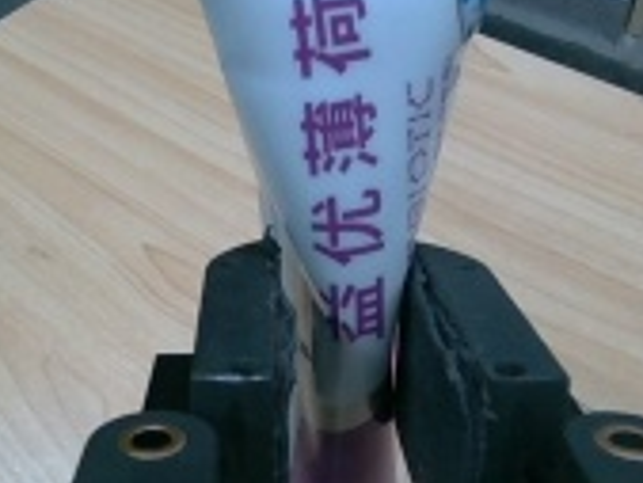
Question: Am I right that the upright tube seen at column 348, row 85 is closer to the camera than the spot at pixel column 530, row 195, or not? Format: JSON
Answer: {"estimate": true}

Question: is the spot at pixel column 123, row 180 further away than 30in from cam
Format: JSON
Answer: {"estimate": false}

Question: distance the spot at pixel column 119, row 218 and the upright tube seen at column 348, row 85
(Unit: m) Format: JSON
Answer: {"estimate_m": 0.239}

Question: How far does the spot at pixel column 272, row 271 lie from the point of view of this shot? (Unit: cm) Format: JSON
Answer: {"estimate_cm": 9.4}

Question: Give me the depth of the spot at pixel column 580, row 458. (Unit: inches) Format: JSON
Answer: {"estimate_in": 2.7}

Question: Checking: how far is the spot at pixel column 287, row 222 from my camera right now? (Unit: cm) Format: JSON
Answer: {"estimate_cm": 8.8}

